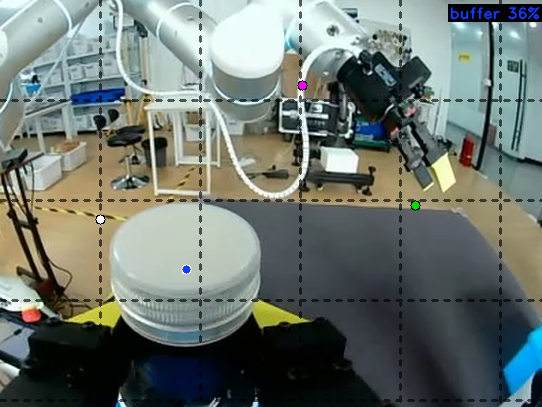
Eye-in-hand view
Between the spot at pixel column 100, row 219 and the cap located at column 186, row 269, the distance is 82.3 inches.
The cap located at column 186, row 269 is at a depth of 2.8 inches.
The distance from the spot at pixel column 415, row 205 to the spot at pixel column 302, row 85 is 98.8 inches.
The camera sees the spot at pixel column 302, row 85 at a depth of 13.7 inches.
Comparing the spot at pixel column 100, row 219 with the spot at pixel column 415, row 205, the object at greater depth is the spot at pixel column 415, row 205.
